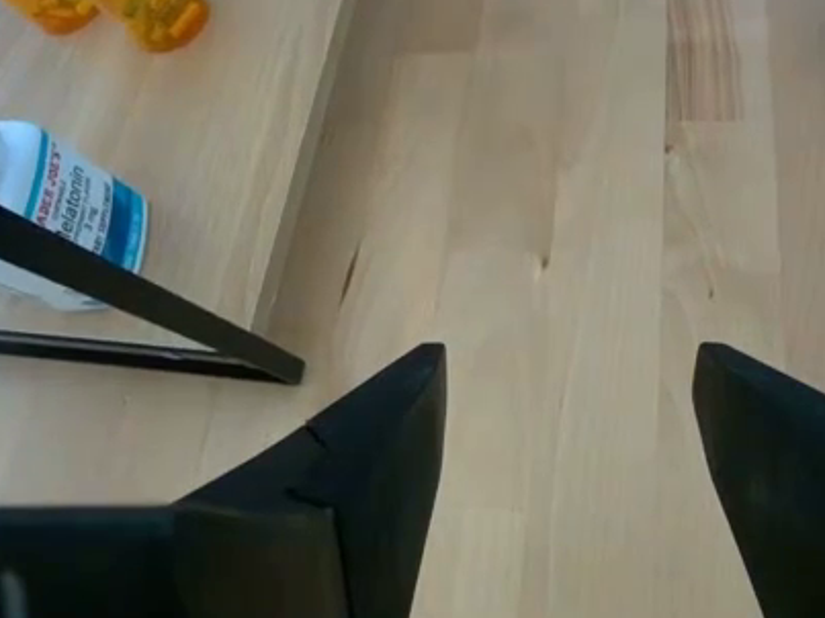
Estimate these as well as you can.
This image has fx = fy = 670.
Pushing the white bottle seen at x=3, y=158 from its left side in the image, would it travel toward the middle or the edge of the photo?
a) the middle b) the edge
a
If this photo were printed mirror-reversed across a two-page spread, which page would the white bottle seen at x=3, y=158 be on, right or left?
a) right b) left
a
